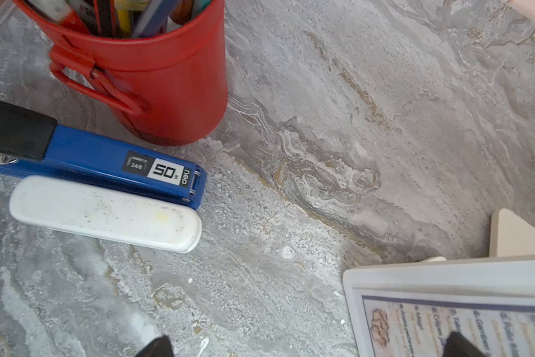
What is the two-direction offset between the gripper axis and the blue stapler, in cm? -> left by 16.1 centimeters, up by 3.9 centimeters
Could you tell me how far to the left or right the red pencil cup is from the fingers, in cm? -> left by 7.8 centimeters
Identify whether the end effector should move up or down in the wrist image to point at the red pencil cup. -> up
